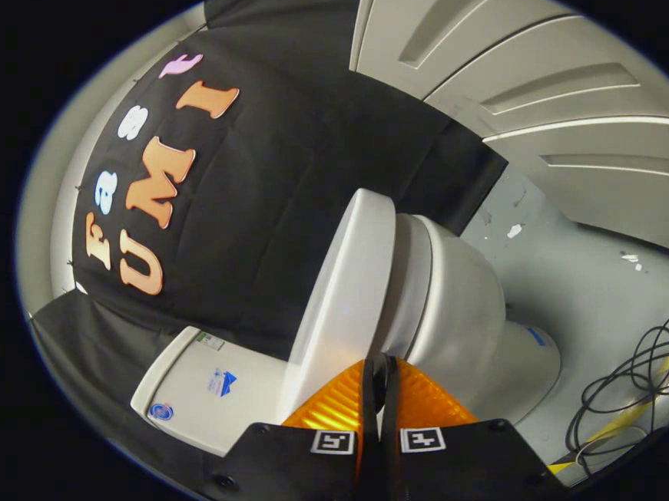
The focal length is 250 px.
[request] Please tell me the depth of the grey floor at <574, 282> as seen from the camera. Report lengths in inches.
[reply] Close to 13.7 in.
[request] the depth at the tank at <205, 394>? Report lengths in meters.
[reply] 0.389 m from the camera.
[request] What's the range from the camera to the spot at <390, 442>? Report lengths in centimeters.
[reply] Roughly 6.2 cm from the viewpoint.
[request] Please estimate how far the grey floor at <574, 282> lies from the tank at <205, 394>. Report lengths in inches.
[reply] 32.7 in
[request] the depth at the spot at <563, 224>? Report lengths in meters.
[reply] The camera is 0.426 m from the spot at <563, 224>.
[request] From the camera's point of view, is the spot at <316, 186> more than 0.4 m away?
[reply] yep
